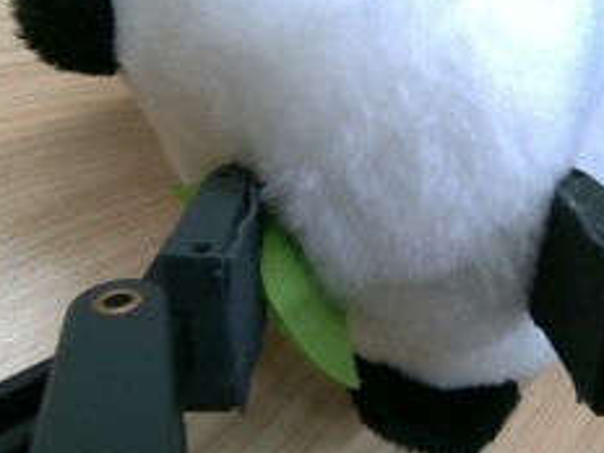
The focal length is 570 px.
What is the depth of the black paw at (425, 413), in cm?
12.6
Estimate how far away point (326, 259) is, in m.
0.092
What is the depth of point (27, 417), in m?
0.067
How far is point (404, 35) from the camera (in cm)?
9.3
